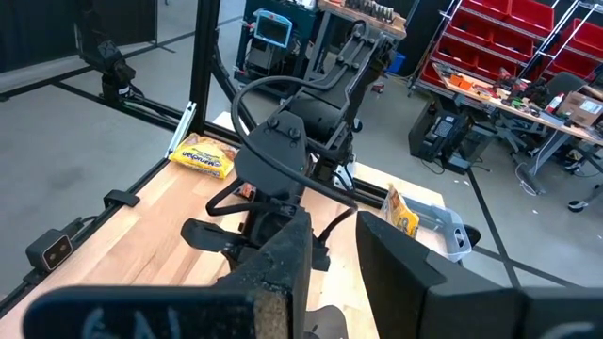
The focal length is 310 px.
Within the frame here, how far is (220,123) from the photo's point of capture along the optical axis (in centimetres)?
89.7

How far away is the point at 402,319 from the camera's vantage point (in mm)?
68

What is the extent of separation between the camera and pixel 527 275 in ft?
6.868

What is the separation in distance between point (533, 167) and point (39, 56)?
4.724 metres

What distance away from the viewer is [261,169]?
0.275 metres

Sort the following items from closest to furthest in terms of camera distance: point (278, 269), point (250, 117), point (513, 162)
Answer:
point (278, 269), point (250, 117), point (513, 162)

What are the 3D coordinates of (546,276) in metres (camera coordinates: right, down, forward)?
(1.753, 0.752, 2.152)

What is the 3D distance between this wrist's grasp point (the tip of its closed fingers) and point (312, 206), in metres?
0.643

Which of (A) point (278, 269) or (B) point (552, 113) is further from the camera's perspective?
(B) point (552, 113)

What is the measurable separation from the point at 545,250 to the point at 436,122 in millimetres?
1349

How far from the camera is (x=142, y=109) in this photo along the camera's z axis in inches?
32.61

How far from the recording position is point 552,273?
7.219 feet

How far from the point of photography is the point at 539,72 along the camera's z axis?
154.21 inches

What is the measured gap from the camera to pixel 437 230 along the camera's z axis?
0.808 m

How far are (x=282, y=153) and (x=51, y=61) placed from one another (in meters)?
2.855

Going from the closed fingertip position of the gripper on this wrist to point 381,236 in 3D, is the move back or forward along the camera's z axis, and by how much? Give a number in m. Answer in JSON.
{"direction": "back", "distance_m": 0.027}

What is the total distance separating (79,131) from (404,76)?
4.057 metres

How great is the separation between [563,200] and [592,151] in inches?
32.85

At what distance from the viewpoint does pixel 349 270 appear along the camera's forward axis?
631mm

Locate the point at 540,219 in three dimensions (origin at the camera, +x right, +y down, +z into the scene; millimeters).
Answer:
(2173, 442, 2743)

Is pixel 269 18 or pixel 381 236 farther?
pixel 269 18

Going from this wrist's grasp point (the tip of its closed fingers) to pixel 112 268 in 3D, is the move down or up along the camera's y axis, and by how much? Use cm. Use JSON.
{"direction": "down", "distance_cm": 14.0}

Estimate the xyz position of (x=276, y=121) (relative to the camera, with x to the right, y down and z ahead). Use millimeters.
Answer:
(-24, -45, 277)

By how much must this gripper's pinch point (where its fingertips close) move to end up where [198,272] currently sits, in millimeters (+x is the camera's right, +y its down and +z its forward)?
(-193, 159, 421)

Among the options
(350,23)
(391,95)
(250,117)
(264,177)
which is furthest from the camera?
(391,95)

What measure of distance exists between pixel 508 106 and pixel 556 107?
0.710m

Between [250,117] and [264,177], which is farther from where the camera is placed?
[250,117]
